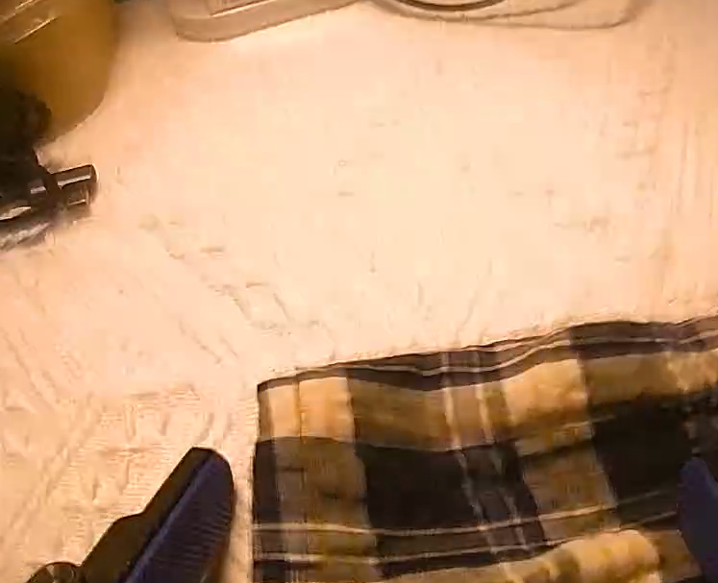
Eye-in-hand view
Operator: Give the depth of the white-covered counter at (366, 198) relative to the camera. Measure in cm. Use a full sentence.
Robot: From the lens, the white-covered counter at (366, 198) is about 16.8 centimeters away.
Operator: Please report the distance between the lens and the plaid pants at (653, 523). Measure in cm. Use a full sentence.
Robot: Along the camera's viewing axis, the plaid pants at (653, 523) are 9.8 centimeters out.
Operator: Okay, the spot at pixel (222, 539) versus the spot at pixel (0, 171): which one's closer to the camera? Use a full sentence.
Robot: Depth-wise, of the spot at pixel (222, 539) and the spot at pixel (0, 171), the nearer is the spot at pixel (222, 539).
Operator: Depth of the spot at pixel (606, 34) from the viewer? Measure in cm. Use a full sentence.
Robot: The spot at pixel (606, 34) is at a depth of 20.4 centimeters.
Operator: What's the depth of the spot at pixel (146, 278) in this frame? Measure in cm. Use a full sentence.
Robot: The spot at pixel (146, 278) appears at a camera distance of 16.1 centimeters.
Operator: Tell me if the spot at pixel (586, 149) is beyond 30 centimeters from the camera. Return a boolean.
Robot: False
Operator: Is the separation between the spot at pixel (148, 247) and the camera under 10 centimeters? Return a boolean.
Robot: False
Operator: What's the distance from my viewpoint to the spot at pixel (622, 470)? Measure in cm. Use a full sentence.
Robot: The scene depth at the spot at pixel (622, 470) is 10.5 centimeters.
